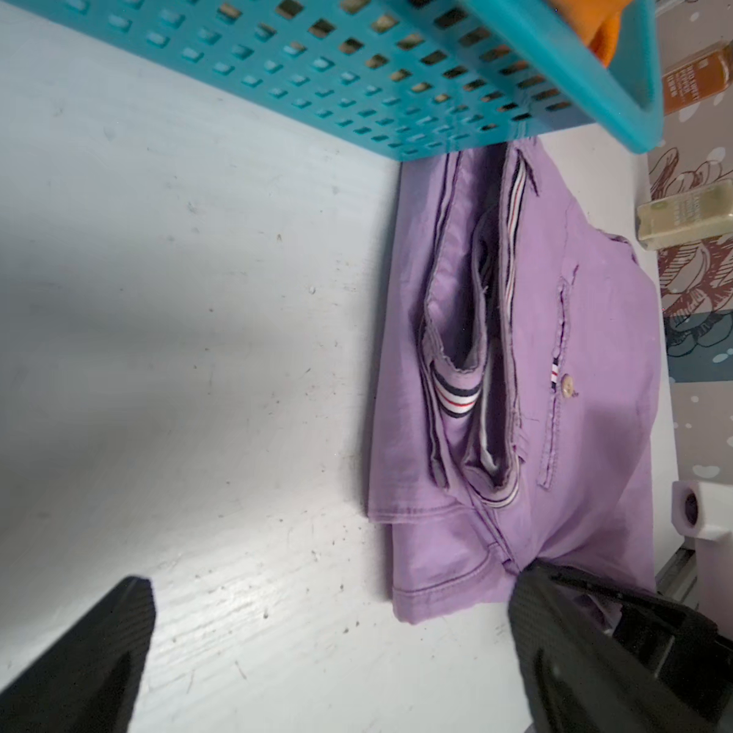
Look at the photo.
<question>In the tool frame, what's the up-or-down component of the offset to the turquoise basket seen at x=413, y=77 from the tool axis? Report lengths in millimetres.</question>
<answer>Nudge it 104 mm up.</answer>
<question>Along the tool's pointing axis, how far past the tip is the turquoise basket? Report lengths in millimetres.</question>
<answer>Around 94 mm to go.</answer>
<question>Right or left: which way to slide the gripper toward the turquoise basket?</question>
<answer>Should be right.</answer>
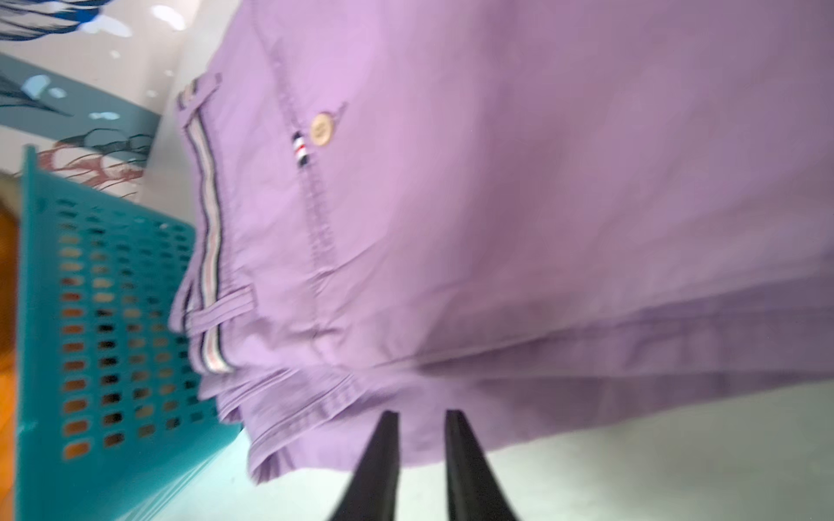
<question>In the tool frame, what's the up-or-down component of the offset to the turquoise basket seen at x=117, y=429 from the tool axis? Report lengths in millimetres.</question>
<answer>Nudge it 58 mm down.</answer>
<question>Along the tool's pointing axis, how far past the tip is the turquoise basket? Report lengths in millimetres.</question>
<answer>Around 37 mm to go.</answer>
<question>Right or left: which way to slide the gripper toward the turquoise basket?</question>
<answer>Should be left.</answer>
